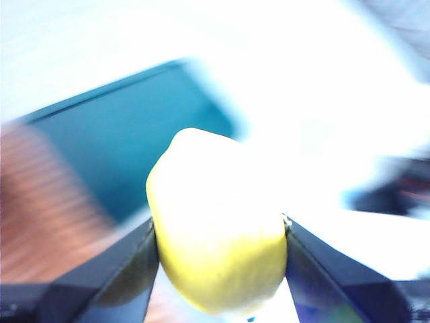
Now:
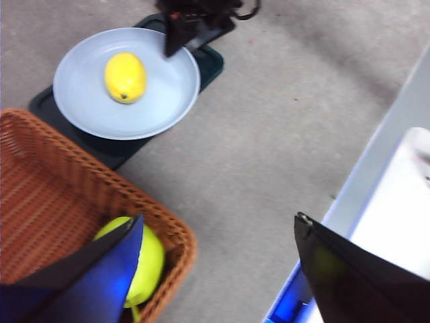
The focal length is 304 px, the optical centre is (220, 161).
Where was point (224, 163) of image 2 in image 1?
hidden
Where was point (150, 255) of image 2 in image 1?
out of view
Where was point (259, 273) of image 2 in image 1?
out of view
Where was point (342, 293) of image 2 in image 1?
on the gripper
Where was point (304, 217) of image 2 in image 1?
on the gripper
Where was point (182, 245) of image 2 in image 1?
out of view
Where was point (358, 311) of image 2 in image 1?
on the gripper
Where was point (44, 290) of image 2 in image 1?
on the gripper
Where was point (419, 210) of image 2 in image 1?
out of view
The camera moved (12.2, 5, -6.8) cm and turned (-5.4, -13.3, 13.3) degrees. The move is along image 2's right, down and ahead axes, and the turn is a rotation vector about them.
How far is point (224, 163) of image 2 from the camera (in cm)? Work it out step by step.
In image 1: hidden, so can't triangulate
Depth by eye ≈ 42.5 cm
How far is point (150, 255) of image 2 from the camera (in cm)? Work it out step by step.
In image 1: out of view, so can't triangulate
Depth by eye ≈ 29.5 cm
